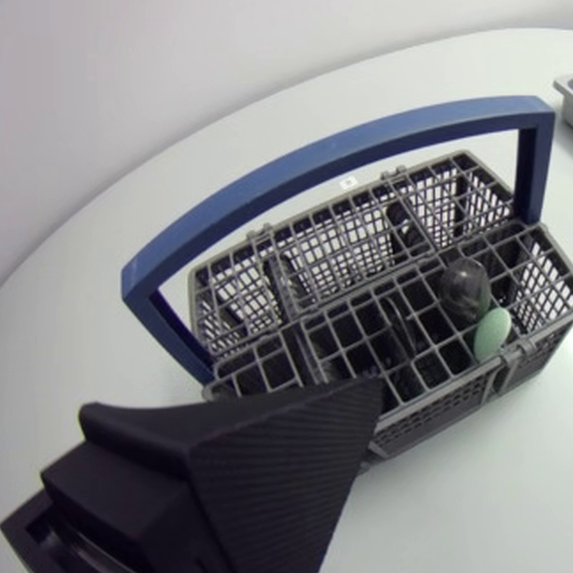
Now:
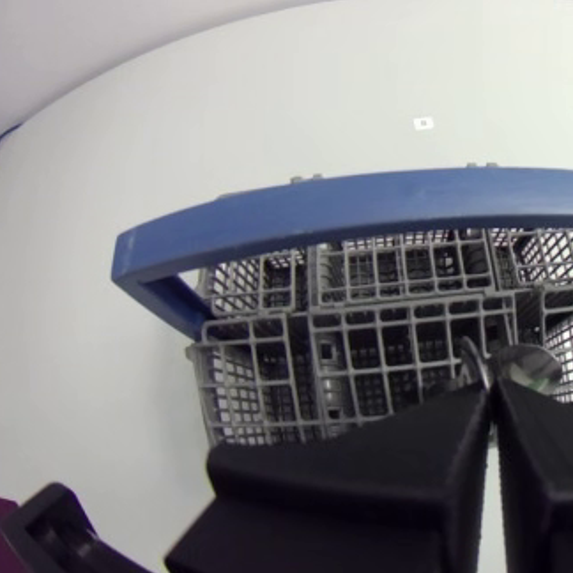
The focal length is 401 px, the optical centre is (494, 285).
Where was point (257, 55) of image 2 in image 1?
[190, 169]
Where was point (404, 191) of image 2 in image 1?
[319, 151]
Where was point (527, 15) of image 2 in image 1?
[413, 63]
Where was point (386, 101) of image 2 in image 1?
hidden
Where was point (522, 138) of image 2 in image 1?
hidden
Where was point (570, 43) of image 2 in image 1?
[457, 74]
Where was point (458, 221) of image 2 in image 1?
[363, 159]
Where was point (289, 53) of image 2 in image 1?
[217, 159]
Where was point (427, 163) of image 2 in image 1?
hidden
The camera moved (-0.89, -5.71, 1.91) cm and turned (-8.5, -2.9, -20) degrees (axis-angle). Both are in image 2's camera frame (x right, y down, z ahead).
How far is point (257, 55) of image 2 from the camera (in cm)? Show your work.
In image 1: (190, 169)
Lens distortion: too large to triangulate
Estimated depth ≈ 35.8 cm
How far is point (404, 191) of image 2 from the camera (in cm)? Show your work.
In image 1: (319, 151)
Lens distortion: too large to triangulate
Estimated depth ≈ 9.8 cm
